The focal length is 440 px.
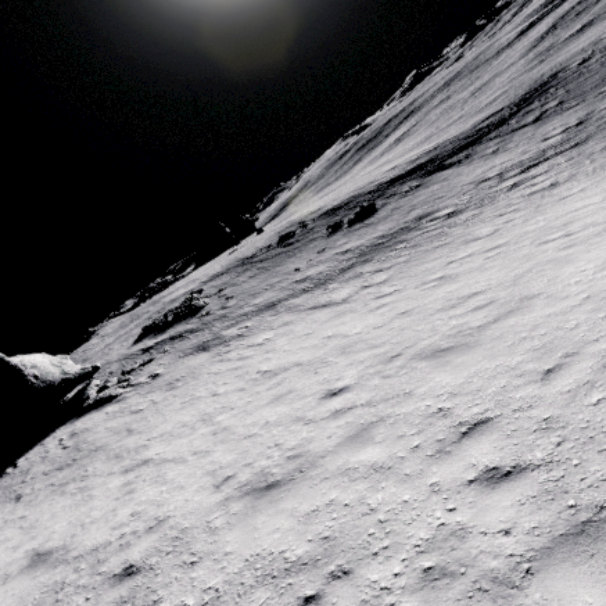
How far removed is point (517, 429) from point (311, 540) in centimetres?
284

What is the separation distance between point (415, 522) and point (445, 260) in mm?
12896

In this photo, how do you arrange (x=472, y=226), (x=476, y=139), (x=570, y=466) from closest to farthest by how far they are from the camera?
(x=570, y=466) < (x=472, y=226) < (x=476, y=139)

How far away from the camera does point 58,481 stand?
549 inches

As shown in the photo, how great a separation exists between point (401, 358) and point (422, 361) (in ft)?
2.47

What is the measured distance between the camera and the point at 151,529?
823 cm

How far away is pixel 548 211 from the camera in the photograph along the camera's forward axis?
14955mm

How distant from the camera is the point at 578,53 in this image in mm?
36441

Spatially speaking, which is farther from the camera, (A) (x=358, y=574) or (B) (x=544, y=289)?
(B) (x=544, y=289)

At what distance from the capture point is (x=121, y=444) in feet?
47.2

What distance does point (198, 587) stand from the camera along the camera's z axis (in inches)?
235

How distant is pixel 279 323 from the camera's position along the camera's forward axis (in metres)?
19.6

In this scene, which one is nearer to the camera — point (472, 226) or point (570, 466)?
point (570, 466)

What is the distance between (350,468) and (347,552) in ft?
5.48

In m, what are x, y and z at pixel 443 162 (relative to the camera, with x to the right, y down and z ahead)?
(11.59, -11.62, 35.45)

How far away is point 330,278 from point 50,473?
14418mm

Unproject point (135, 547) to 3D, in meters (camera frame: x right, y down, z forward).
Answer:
(-2.82, 4.11, 7.92)

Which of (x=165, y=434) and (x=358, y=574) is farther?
(x=165, y=434)

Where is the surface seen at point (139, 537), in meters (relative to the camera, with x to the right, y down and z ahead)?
(-2.84, 4.08, 8.18)

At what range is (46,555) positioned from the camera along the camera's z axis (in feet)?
31.4

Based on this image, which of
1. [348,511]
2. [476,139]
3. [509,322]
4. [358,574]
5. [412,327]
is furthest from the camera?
[476,139]

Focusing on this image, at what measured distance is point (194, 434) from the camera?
12.0 m

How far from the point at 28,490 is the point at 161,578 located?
10.5 m
